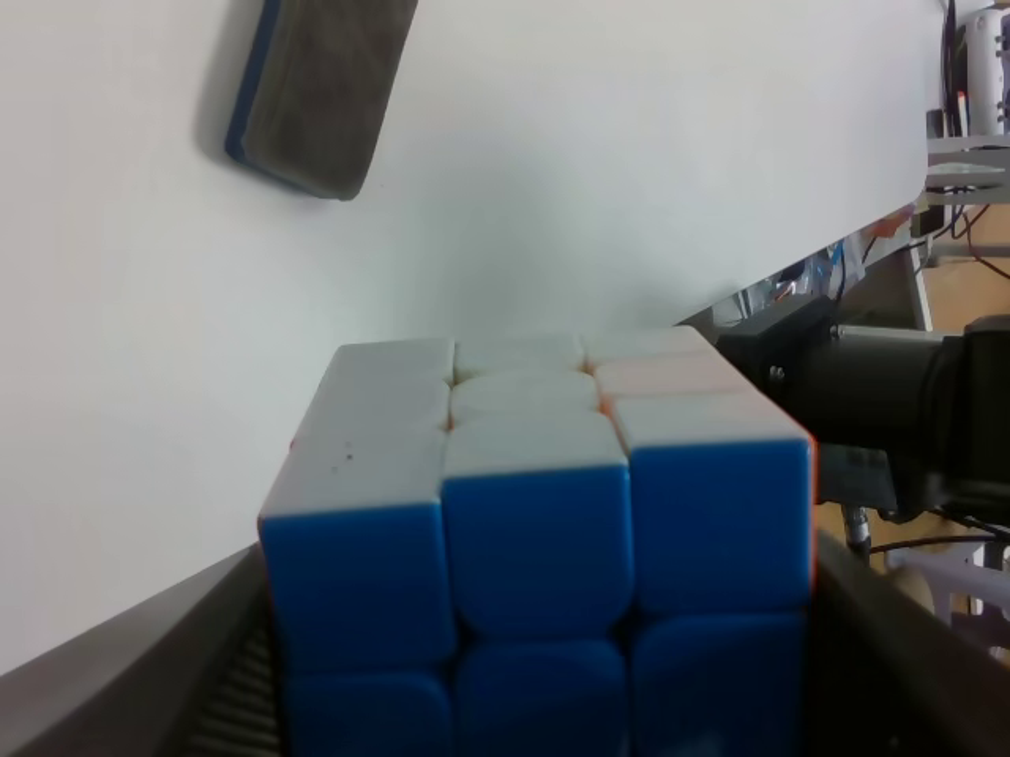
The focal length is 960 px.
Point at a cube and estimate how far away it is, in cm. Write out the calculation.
Pixel: (534, 492)
Edge pixels: (531, 417), (543, 638)
Size in pixels = √((543 − 531)² + (638 − 417)²) = 221 px
Physical size ≈ 2.5 cm
Depth = focal length × physical size / size in pixels = 960 × 2.5 / 221 = 10.9 cm
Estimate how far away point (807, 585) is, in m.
0.103
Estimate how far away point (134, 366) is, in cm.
36.8
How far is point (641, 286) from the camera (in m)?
0.572
